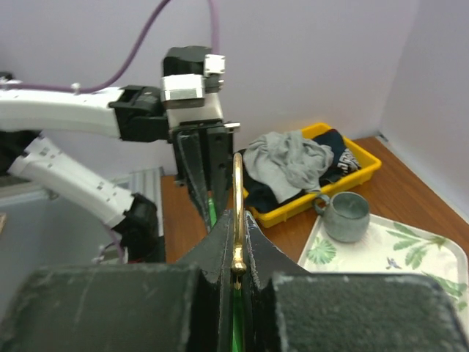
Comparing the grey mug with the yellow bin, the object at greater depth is the yellow bin.
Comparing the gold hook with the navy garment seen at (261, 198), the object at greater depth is the navy garment.
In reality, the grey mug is 3.9 inches wide.
